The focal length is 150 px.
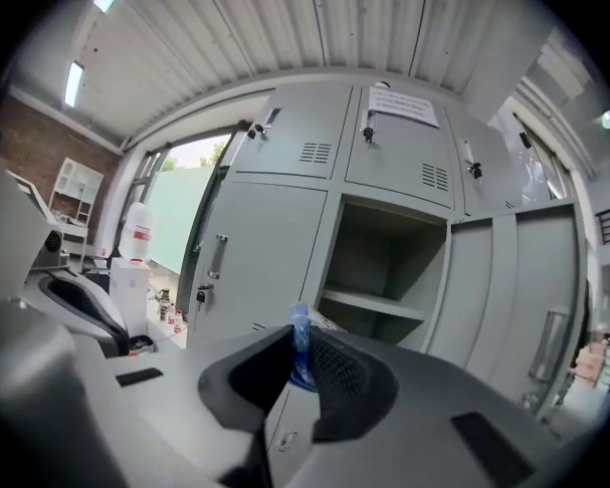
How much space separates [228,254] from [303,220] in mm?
192

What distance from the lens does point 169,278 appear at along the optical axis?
1295 mm

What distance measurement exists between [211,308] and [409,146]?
63.3 cm

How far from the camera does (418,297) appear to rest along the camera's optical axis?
33.8 centimetres

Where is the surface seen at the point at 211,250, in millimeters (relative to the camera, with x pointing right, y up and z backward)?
(-233, -15, -345)

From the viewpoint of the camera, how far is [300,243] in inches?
12.02

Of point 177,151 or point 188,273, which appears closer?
point 188,273

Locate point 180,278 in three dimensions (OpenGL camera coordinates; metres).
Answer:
(-1.156, -0.311, -1.155)

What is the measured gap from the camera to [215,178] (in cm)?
130.5

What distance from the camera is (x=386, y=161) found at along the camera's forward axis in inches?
11.93

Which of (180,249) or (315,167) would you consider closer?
(315,167)

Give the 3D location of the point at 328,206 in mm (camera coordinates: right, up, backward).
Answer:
(48, 78, -309)

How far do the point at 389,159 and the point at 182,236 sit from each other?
1.79m

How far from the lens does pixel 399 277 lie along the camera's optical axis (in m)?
0.50

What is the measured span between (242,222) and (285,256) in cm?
13.6

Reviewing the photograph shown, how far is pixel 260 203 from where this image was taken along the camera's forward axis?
0.34 meters

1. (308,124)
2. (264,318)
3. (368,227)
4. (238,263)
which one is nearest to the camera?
(264,318)

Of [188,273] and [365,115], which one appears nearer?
[365,115]

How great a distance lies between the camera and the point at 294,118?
376mm

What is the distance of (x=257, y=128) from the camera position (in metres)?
0.35

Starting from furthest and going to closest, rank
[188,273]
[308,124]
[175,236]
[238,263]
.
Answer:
1. [175,236]
2. [188,273]
3. [308,124]
4. [238,263]

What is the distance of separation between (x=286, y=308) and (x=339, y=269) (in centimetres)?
42.4

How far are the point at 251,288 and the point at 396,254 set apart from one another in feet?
1.88
